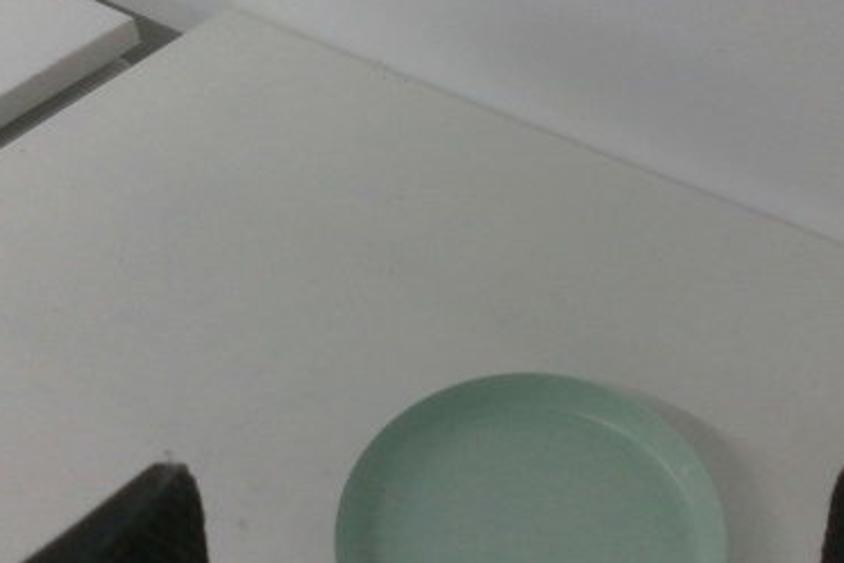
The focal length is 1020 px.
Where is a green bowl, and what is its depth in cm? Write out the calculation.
Pixel: (532, 532)
Opposite edges: (336, 525), (724, 525)
Apparent size = 724 - 336 = 388 px
Actual size ≈ 18.9 cm
Distance from the camera = focal length * actual size / apparent size = 1020 * 18.9 / 388 = 49.7 cm
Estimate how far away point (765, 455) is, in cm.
54.6
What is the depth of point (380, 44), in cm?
81.8
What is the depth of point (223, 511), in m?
0.534
